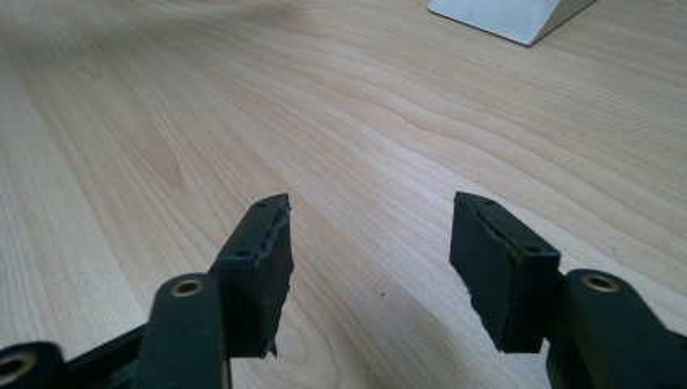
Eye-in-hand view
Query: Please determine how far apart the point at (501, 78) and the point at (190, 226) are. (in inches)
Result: 7.2 in
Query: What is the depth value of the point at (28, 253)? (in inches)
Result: 6.1 in
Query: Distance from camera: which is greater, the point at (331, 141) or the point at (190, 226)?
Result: The point at (331, 141)
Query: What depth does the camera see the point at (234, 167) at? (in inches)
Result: 6.9 in
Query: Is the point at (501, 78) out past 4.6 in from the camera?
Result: Yes
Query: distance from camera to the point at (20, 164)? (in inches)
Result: 7.7 in
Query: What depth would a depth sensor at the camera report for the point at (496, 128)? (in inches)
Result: 6.9 in
